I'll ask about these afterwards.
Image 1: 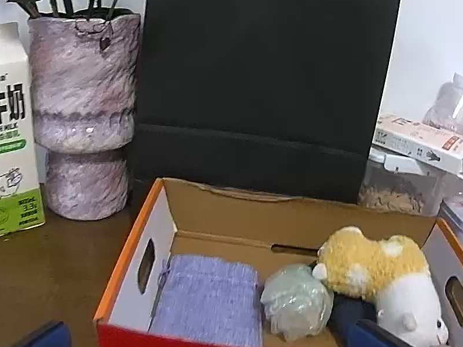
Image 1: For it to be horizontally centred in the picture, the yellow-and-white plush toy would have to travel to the left.
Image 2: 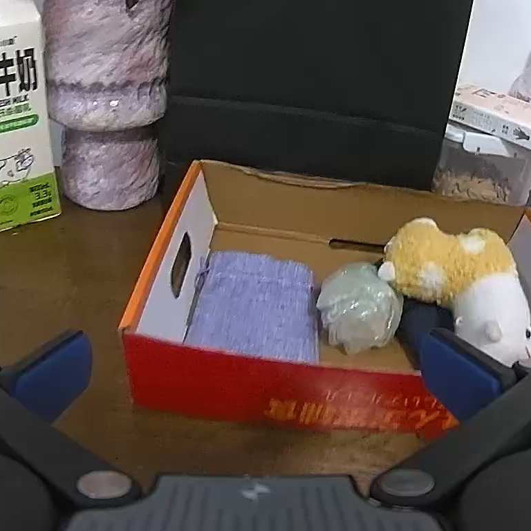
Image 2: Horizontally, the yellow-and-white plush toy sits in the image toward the right.
